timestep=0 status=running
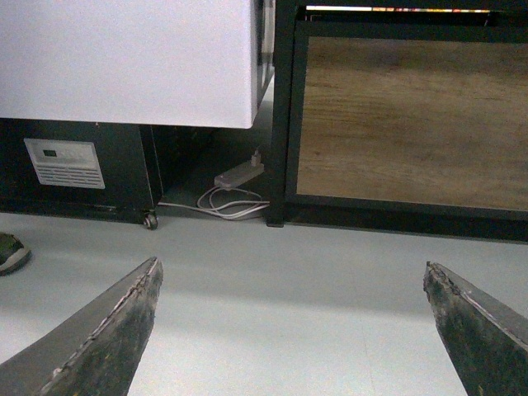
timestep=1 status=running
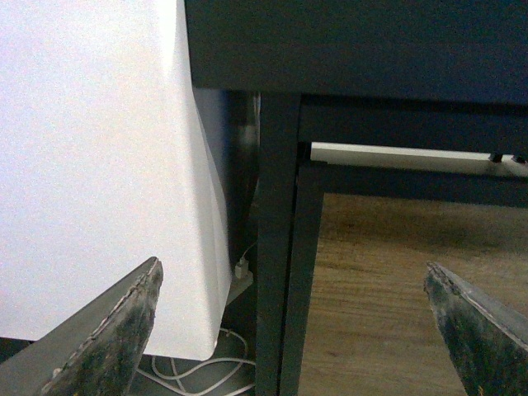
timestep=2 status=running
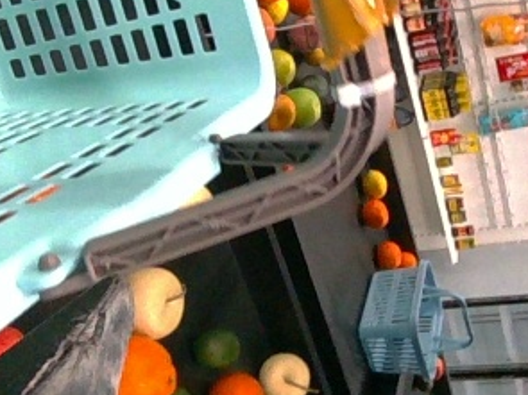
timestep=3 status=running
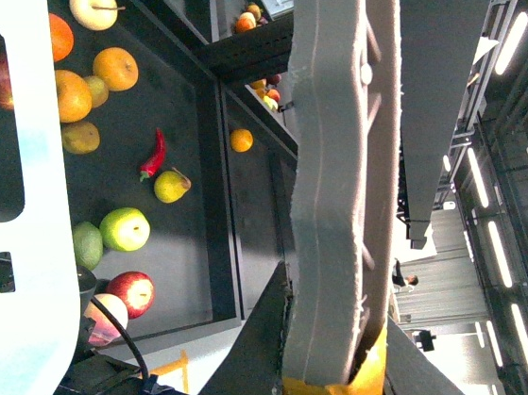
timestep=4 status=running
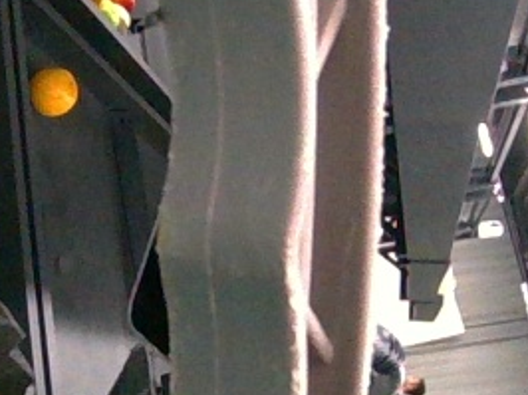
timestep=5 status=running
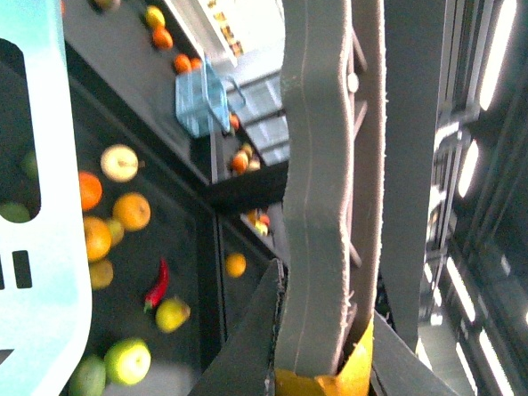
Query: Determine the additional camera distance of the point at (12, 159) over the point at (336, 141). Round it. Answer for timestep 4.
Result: The difference in camera distance, the point at (12, 159) minus the point at (336, 141), is 93 centimeters.
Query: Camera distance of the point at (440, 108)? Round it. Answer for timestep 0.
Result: Along the camera's viewing axis, the point at (440, 108) is 81 centimeters out.
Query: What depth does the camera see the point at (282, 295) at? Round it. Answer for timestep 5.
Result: The z-distance from the camera to the point at (282, 295) is 9 centimeters.
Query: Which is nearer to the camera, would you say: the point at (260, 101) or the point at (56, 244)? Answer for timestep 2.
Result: The nearer to the camera, of the point at (260, 101) and the point at (56, 244), is the point at (56, 244).
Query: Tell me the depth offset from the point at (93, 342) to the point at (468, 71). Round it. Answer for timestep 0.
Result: The point at (468, 71) is more remote from the camera than the point at (93, 342) by 69 centimeters.
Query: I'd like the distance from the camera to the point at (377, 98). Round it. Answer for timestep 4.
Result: The point at (377, 98) is at a depth of 7 centimeters.
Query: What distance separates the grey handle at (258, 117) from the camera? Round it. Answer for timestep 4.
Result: The grey handle at (258, 117) has a depth from the camera of 6 centimeters.
